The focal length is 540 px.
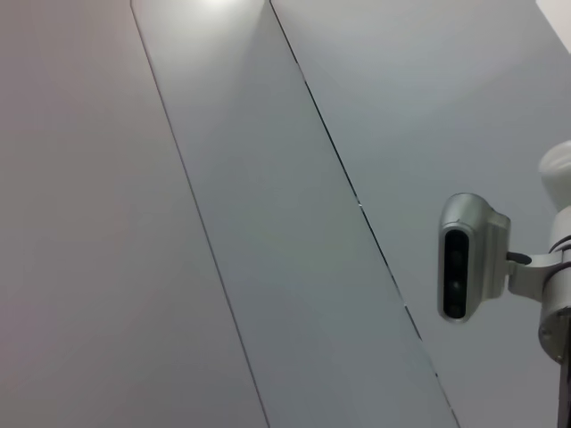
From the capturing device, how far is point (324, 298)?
0.802 meters

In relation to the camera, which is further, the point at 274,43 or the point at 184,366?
the point at 274,43

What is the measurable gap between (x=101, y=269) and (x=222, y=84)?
0.441m

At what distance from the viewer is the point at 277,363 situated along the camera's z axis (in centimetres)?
66.2

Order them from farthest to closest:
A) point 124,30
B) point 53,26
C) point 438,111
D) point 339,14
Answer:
1. point 339,14
2. point 438,111
3. point 124,30
4. point 53,26

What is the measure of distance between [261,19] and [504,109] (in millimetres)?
514

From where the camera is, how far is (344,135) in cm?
104.9

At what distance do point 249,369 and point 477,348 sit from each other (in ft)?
1.422

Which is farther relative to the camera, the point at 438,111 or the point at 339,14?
the point at 339,14

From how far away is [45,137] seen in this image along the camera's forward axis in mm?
566

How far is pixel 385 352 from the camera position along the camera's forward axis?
0.848m

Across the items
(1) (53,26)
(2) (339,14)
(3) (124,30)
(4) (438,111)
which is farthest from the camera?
(2) (339,14)

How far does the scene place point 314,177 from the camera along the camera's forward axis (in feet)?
3.147

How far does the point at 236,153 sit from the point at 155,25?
225mm

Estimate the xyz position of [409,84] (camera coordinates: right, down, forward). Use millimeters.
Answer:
(229, -233, 959)

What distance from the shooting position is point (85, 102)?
63.2cm

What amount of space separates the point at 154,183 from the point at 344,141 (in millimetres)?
493

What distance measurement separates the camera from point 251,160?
0.837m

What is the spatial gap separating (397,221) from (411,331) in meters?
0.192

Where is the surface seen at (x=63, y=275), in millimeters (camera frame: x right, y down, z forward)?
(-198, 55, 504)

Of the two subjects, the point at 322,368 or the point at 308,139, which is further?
the point at 308,139

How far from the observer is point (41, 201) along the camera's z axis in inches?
20.68

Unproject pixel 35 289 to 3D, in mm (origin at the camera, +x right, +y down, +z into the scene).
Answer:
(-212, 64, 477)
